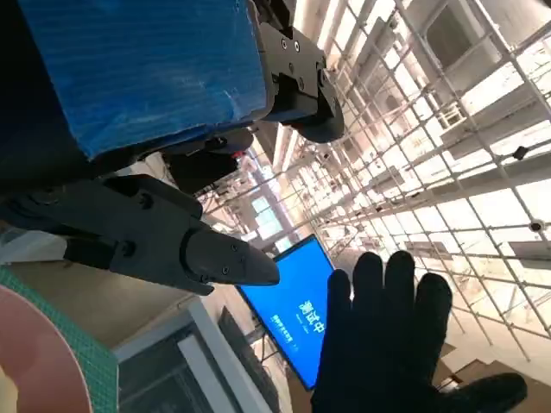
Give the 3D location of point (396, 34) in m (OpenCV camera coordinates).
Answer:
(1.233, -1.756, 3.425)

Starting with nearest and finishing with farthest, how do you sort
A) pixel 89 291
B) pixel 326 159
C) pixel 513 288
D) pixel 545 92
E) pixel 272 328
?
pixel 272 328 → pixel 89 291 → pixel 545 92 → pixel 513 288 → pixel 326 159

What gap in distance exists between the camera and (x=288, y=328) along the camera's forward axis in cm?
115.5

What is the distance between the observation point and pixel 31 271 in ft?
4.653

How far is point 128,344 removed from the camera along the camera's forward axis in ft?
3.811

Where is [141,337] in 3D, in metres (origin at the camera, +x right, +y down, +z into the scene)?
(-0.466, 0.455, 1.164)

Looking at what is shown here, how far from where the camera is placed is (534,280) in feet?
11.154

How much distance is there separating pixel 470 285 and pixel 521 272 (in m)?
1.013

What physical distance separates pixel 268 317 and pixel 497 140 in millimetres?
2837

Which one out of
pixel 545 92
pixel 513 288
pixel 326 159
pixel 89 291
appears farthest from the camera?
pixel 326 159

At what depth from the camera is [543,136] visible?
2.568 meters

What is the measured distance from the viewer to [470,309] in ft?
14.818

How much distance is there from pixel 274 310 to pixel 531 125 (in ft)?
8.604

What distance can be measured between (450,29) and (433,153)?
1387 millimetres

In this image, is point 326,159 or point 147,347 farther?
point 326,159

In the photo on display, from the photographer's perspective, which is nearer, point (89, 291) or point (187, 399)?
point (187, 399)

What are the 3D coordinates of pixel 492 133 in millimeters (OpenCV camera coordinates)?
(1911, -647, 2962)

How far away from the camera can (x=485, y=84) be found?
2.777 meters

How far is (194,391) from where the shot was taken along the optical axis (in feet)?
3.865

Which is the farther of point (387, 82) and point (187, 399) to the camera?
point (387, 82)

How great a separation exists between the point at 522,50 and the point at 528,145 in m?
0.779

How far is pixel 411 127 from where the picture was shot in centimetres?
397.8

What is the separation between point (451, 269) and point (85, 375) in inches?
199.05
